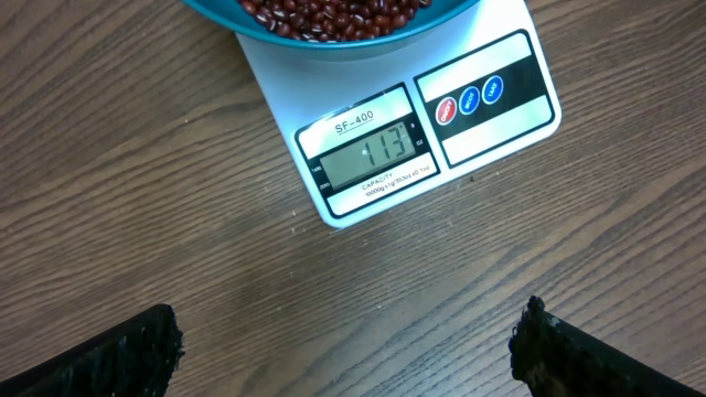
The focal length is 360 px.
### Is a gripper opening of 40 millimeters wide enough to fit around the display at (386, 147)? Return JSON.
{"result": true}

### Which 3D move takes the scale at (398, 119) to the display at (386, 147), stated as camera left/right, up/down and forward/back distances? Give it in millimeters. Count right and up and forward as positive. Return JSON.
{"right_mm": -7, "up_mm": -15, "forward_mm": 2}

